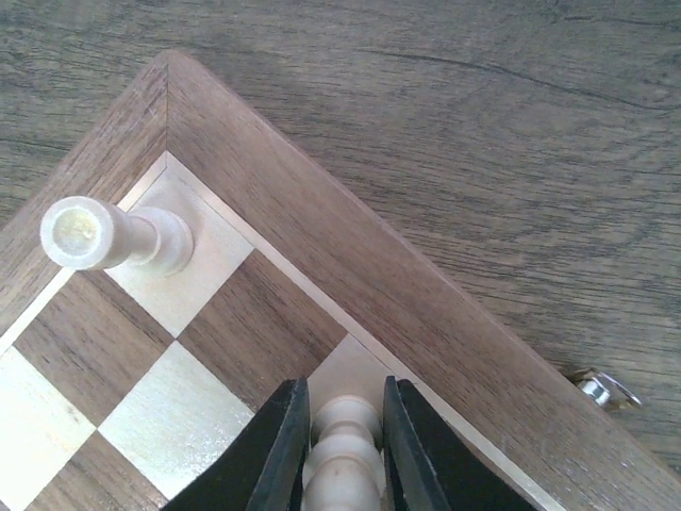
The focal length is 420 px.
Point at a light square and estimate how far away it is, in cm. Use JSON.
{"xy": [181, 417], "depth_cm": 10.1}
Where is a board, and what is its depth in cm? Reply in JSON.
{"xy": [131, 380], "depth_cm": 10.2}
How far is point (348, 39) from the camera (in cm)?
12.8
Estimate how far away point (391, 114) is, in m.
0.126
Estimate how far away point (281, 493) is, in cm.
6.6
